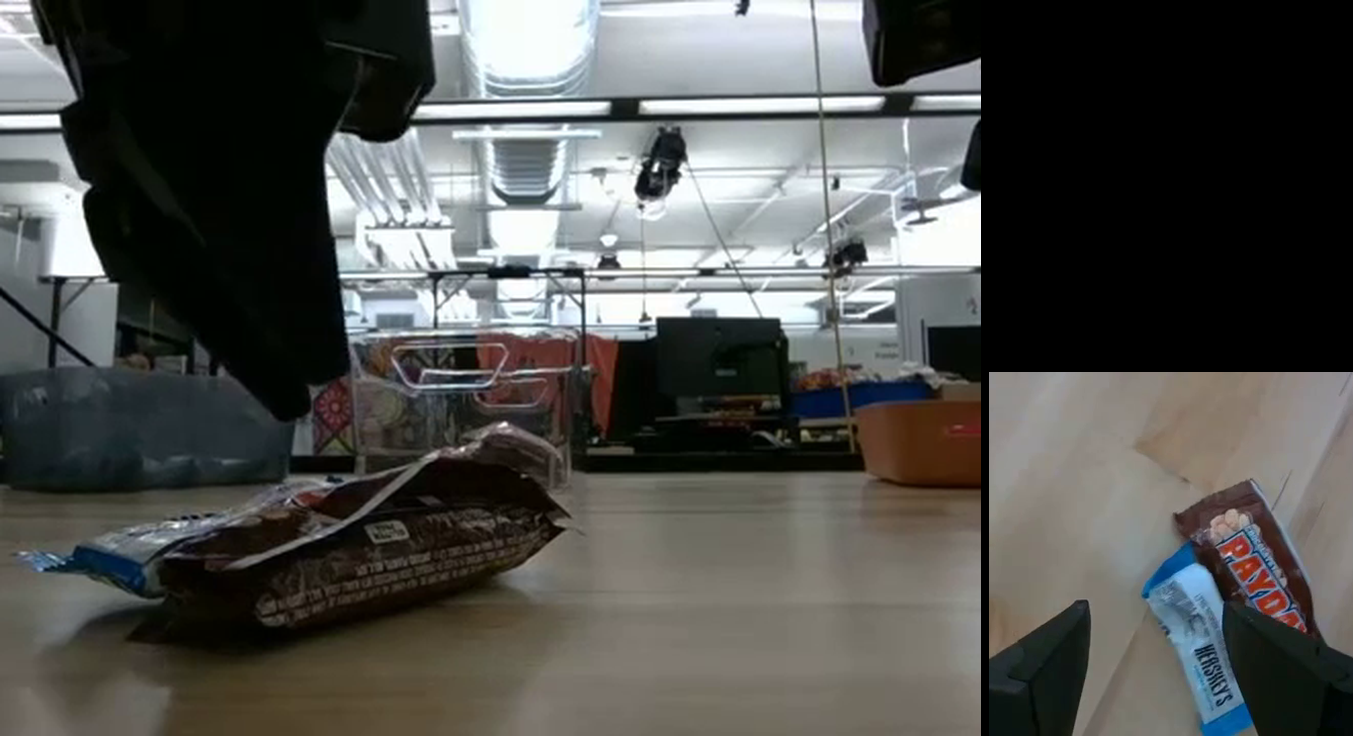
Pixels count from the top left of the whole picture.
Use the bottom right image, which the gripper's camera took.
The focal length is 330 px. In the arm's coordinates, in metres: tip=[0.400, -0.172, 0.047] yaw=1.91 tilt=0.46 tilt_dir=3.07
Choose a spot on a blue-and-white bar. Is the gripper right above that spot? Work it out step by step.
Blue-and-white bar: at (1201, 650)
Going straight down, the gripper lands at: (1131, 604)
Error right in the picture ≈ 0.026 m
Error up in the picture ≈ -0.019 m
Picture right, in the arm's axes = (cos(yaw), sin(yaw)) = (cos(1.91), sin(1.91)) = (-0.333, 0.943)
Picture up, in the arm's axes = (-sin(yaw), cos(yaw)) = (-0.943, -0.333)
Move = error right × picture right + error up × picture up = 0.026 × (-0.333, 0.943) + (-0.019) × (-0.943, -0.333) = (0.009, 0.031) m
Goal = tip + move = (0.400, -0.172) + (0.009, 0.031) = (0.409, -0.141) m
Length of the move = √(0.009² + 0.031²) = 0.032 m
Lined up (within 0.02 m)? 0.032 ≥ 0.02, so no
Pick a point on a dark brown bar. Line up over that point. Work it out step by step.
Dark brown bar: at (1257, 564)
Going straight down, the gripper lands at: (1131, 604)
Error right in the picture ≈ 0.050 m
Error up in the picture ≈ 0.017 m
Picture right, in the arm's axes = (cos(yaw), sin(yaw)) = (cos(1.91), sin(1.91)) = (-0.333, 0.943)
Picture up, in the arm's axes = (-sin(yaw), cos(yaw)) = (-0.943, -0.333)
Move = error right × picture right + error up × picture up = 0.050 × (-0.333, 0.943) + 0.017 × (-0.943, -0.333) = (-0.033, 0.041) m
Goal = tip + move = (0.400, -0.172) + (-0.033, 0.041) = (0.367, -0.131) m
Length of the move = √((-0.033)² + 0.041²) = 0.053 m
Lined up before the move (within 0.02 m)? 0.053 ≥ 0.02, so no
